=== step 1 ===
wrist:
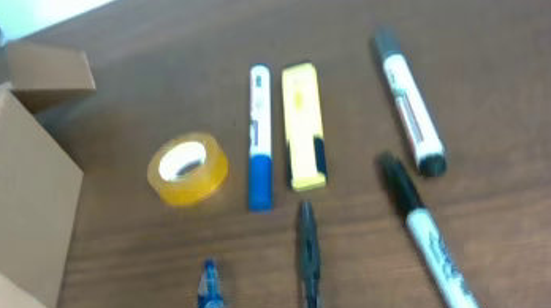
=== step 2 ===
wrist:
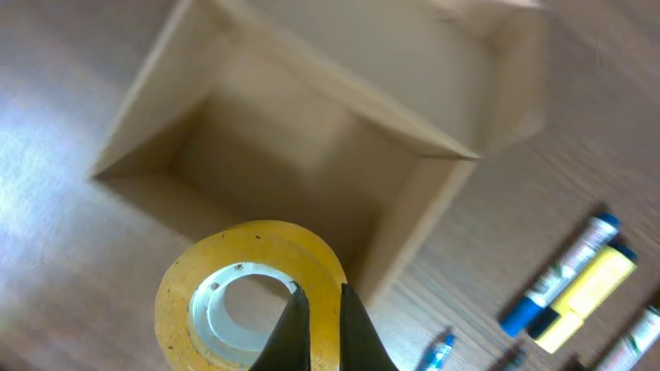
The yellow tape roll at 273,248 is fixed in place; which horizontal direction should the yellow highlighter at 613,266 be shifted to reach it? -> Left
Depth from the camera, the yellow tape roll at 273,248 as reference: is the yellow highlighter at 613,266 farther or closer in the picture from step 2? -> Farther
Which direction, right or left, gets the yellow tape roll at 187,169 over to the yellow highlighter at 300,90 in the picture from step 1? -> Right
